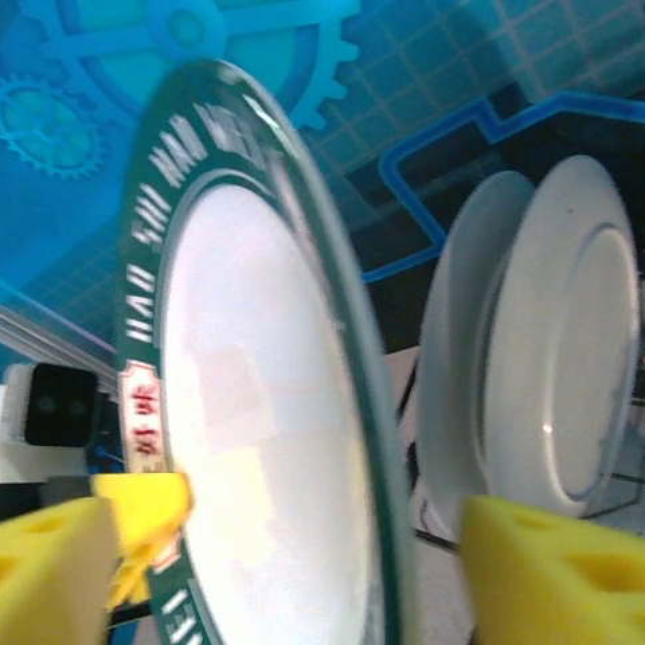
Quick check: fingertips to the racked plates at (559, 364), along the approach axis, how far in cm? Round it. 12 centimeters.
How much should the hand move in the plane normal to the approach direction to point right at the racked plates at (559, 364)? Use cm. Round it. Right: 11 centimeters; down: 4 centimeters.
